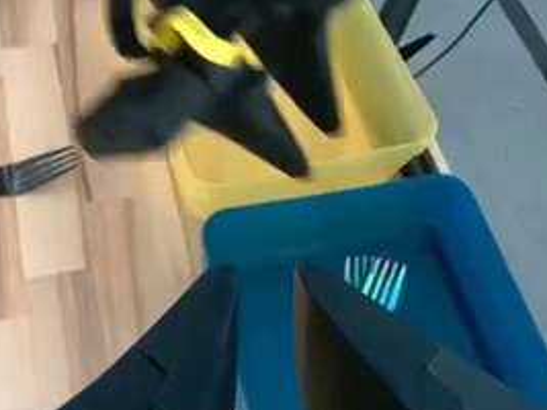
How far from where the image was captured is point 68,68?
0.521 metres

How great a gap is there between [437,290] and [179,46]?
28.9 centimetres

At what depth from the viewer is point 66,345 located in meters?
0.418

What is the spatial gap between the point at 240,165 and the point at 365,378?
43.9 centimetres

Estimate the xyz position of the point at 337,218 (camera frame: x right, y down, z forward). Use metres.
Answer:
(0.041, 0.008, 0.461)

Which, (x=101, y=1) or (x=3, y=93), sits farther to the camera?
(x=101, y=1)

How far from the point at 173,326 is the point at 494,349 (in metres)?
0.411

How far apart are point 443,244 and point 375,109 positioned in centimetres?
12.2

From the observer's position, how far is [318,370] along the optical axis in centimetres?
9.2

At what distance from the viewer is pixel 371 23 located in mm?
528

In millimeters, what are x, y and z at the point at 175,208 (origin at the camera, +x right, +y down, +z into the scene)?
(-73, 2, 480)

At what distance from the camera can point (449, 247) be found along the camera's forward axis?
1.570 ft

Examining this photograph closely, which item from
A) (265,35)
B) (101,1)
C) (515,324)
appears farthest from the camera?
(101,1)

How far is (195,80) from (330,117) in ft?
0.370

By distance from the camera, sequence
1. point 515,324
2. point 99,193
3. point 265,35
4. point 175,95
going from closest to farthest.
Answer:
point 175,95 → point 265,35 → point 515,324 → point 99,193

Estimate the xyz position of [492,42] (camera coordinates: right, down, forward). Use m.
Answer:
(0.588, -0.444, 1.846)

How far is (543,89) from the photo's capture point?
70.56 inches

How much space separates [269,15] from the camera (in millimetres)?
286

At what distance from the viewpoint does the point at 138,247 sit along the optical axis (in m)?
0.460

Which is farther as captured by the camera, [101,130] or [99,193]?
[99,193]

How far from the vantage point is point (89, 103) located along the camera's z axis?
0.508 meters

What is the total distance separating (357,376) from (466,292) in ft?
1.353
